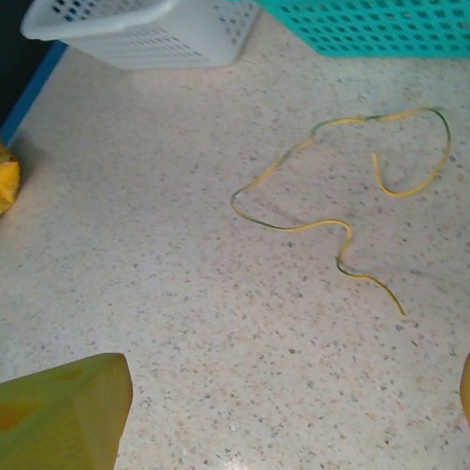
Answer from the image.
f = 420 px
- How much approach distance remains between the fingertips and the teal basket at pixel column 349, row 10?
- about 225 mm
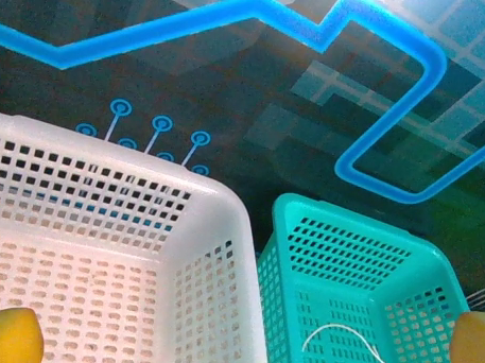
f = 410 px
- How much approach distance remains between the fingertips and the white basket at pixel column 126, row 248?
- about 252 mm
